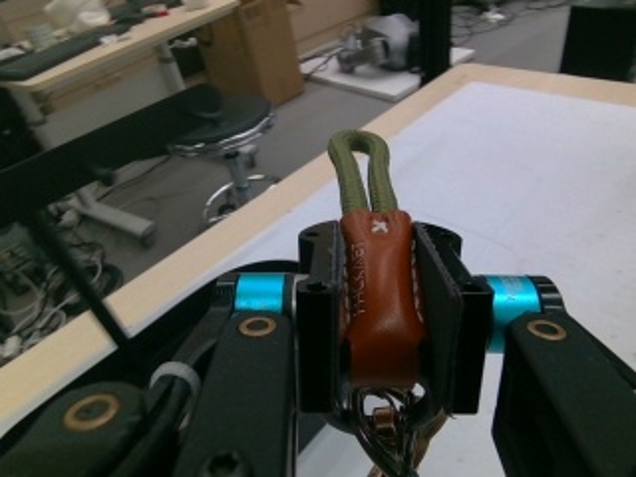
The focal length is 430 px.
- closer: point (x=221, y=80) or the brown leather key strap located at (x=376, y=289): brown leather key strap located at (x=376, y=289)
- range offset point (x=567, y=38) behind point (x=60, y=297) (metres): 0.39
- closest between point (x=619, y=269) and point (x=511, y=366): point (x=511, y=366)
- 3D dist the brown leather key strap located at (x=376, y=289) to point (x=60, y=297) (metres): 1.65
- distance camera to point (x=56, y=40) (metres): 1.42
